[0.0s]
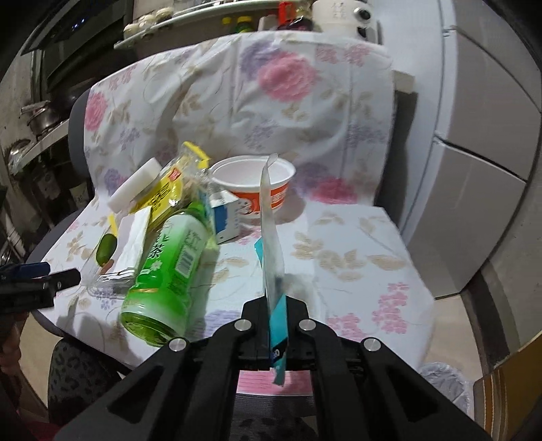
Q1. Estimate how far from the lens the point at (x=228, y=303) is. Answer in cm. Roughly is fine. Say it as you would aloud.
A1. Twenty-three centimetres

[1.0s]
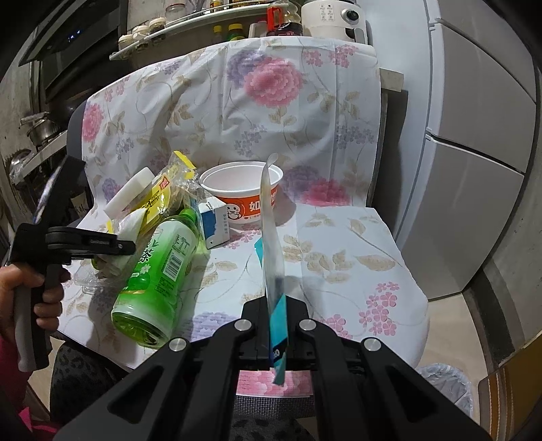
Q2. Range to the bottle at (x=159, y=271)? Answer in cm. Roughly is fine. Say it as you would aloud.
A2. Nineteen centimetres

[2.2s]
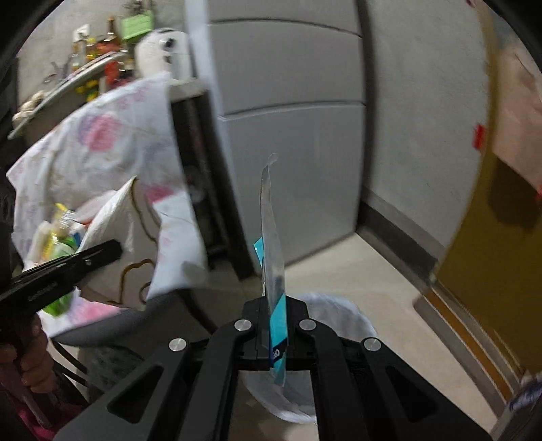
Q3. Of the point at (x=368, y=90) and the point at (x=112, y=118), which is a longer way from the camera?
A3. The point at (x=368, y=90)

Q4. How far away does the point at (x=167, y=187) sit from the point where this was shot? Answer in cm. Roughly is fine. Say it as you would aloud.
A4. Fifty-one centimetres

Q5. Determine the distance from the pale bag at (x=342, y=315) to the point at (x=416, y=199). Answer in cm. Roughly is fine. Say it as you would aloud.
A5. Fifty-four centimetres

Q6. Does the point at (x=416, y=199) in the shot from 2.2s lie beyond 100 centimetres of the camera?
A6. No

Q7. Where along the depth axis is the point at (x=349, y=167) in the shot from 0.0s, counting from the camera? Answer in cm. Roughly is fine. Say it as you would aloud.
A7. Thirty-eight centimetres

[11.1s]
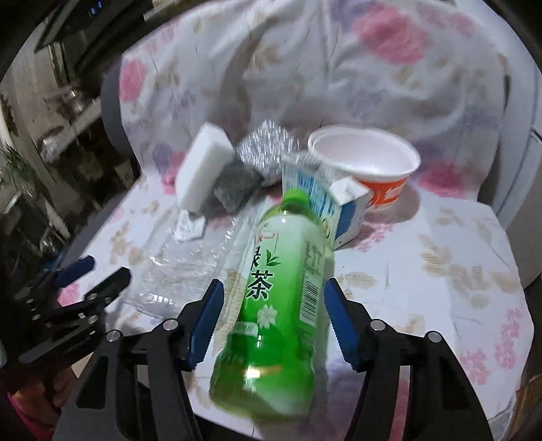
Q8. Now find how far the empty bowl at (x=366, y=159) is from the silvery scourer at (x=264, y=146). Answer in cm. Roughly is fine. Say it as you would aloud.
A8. Sixteen centimetres

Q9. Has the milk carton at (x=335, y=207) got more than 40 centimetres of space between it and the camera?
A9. No

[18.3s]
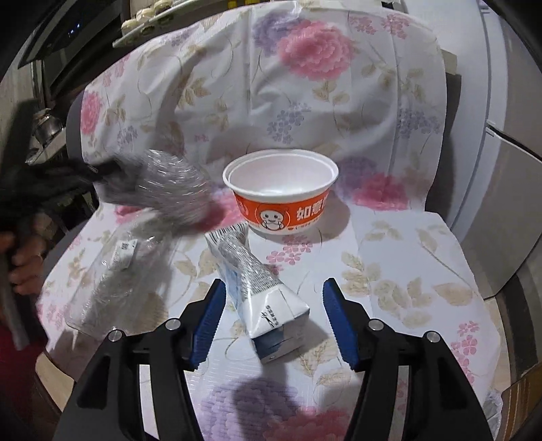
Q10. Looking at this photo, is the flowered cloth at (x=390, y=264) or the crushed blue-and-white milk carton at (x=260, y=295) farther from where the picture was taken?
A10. The flowered cloth

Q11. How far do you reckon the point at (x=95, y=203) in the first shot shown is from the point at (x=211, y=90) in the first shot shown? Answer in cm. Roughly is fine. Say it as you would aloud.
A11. Forty-five centimetres

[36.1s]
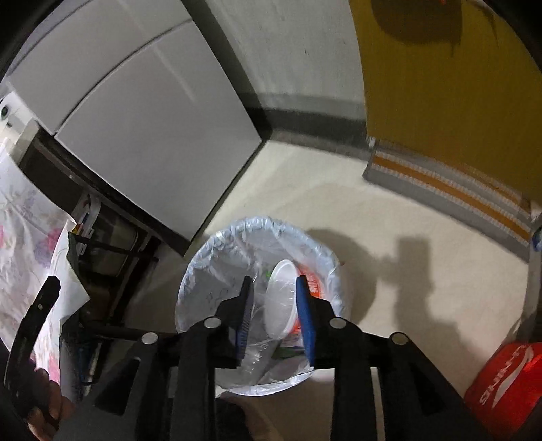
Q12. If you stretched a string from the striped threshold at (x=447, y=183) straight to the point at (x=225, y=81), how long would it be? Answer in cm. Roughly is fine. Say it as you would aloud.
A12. Eighty-one centimetres

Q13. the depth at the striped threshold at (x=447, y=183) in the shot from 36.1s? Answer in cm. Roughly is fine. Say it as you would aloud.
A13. Fifty centimetres

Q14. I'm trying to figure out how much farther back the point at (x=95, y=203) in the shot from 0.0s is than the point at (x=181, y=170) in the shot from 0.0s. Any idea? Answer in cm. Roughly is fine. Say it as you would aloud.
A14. Thirteen centimetres

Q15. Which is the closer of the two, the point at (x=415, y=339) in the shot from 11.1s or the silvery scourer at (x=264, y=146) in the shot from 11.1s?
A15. The point at (x=415, y=339) in the shot from 11.1s

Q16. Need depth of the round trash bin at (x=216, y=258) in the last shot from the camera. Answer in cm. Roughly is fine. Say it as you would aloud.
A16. Thirty-seven centimetres

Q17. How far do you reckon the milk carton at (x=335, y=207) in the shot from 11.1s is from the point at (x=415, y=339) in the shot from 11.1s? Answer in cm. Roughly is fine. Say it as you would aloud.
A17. Fourteen centimetres

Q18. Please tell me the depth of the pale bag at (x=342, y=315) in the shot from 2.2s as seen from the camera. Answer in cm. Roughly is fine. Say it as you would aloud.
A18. Forty-three centimetres

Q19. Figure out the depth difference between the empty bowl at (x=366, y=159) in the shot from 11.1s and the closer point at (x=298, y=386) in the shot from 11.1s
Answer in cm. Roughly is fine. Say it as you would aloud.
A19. Twenty centimetres

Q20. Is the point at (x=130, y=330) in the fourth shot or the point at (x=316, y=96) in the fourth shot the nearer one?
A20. The point at (x=130, y=330) in the fourth shot

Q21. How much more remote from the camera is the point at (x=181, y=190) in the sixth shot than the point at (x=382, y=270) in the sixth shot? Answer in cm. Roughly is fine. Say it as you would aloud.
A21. Twelve centimetres

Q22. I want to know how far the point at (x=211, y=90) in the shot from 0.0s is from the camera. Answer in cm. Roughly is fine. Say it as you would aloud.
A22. Thirty-two centimetres

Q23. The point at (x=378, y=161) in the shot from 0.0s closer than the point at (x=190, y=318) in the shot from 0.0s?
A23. No

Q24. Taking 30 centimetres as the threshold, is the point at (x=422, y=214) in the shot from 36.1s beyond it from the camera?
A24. Yes

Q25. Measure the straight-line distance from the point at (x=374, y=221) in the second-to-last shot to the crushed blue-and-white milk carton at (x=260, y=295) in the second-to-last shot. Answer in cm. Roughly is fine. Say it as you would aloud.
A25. Twenty-one centimetres

